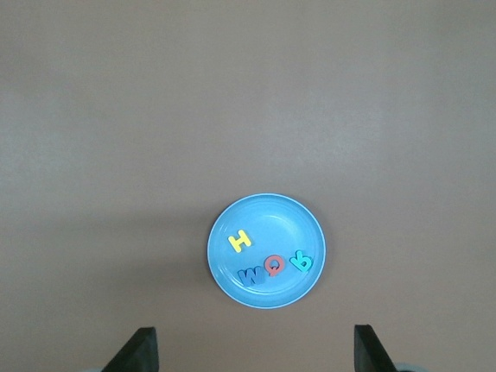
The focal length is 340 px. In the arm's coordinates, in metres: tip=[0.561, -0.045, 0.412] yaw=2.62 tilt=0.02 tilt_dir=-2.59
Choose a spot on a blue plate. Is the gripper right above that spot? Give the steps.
Blue plate: at (265, 245)
Spot straight below the gripper: (267, 219)
Offset right in the image ≈ -0.005 m
Offset up in the image ≈ -0.044 m
Image right, in the arm's axes = (cos(yaw), sin(yaw)) = (cos(2.62), sin(2.62)) = (-0.867, 0.498)
Image up, in the arm's axes = (-sin(yaw), cos(yaw)) = (-0.498, -0.867)
Move = offset right × image right + offset up × image up = -0.005 × (-0.867, 0.498) + (-0.044) × (-0.498, -0.867) = (0.026, 0.036) m
New position = tip + move = (0.561, -0.045) + (0.026, 0.036) = (0.587, -0.009) m
Distance to move = √(0.026² + 0.036²) = 0.044 m
Lined up (within 0.02 m)? 0.044 ≥ 0.02, so no
